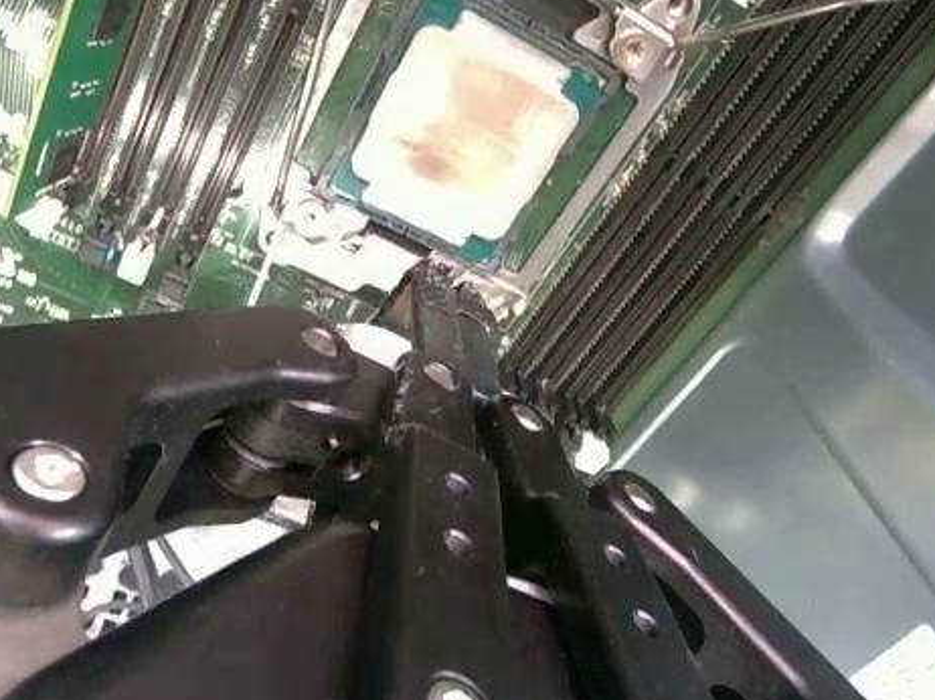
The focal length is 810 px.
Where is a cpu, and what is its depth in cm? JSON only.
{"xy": [458, 116], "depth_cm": 18.3}
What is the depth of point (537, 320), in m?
0.220
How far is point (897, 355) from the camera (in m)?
0.168
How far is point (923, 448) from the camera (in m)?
0.154
